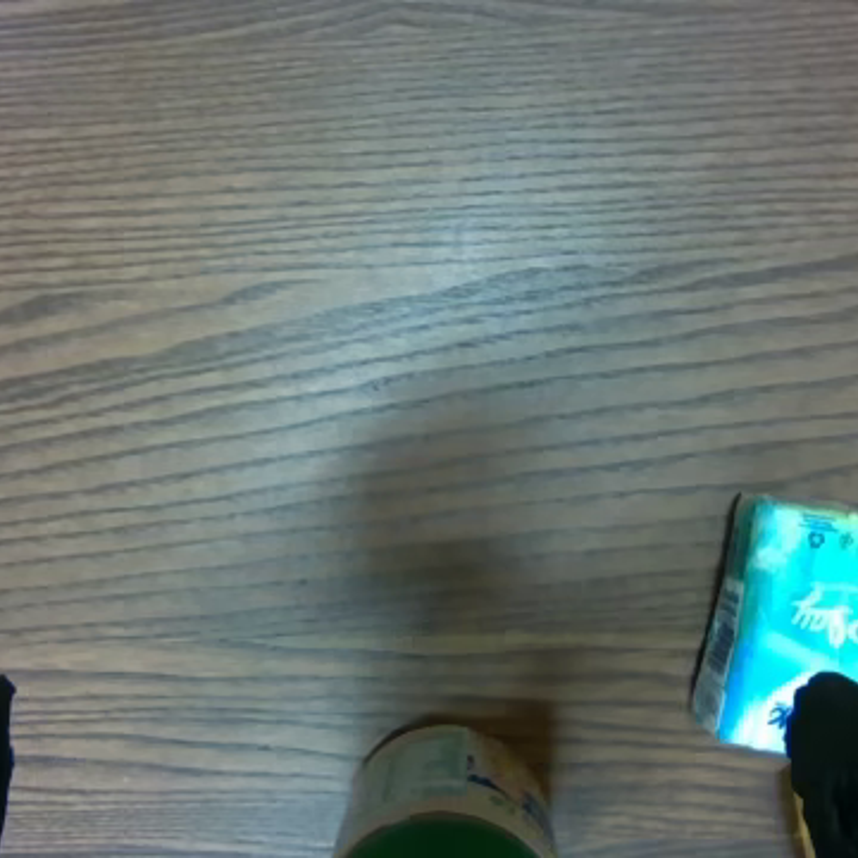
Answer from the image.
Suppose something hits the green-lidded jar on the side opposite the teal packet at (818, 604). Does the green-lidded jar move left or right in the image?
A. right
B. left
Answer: A.
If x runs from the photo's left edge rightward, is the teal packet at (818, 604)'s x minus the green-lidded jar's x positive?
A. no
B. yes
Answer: B.
